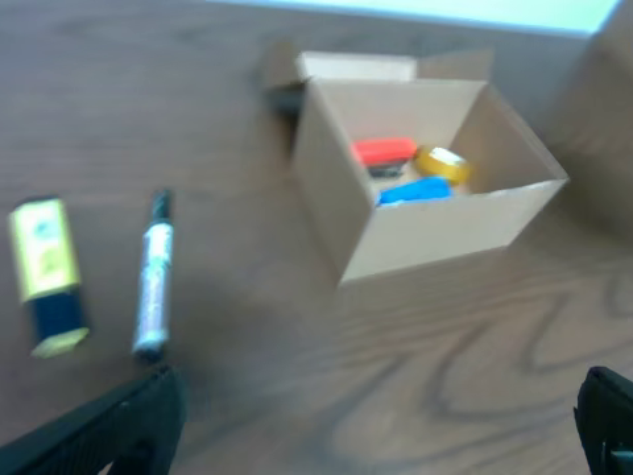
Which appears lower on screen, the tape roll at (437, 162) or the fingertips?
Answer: the fingertips
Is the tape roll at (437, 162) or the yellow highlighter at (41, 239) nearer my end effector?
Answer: the yellow highlighter
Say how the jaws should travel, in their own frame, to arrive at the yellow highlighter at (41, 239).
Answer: 223 mm to the left; 52 mm down; 181 mm forward
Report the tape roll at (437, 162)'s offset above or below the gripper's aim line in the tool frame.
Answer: 52 mm down
